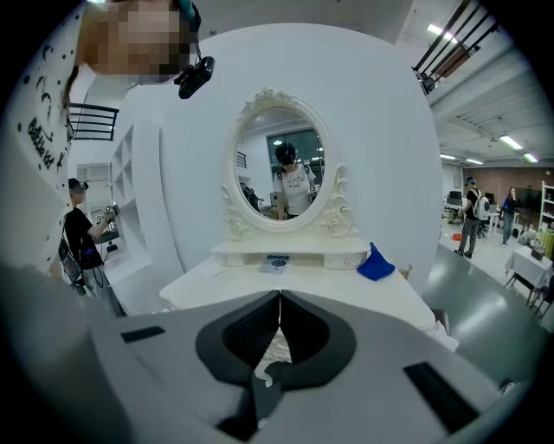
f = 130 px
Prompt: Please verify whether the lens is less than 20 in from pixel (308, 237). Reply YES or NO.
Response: NO

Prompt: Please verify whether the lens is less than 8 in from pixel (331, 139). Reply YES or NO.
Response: NO

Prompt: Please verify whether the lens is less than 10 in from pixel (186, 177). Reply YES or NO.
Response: NO

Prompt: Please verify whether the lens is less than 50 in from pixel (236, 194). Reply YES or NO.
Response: YES

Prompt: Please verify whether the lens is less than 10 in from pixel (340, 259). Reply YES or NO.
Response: NO

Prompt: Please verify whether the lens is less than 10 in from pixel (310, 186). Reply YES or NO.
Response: NO

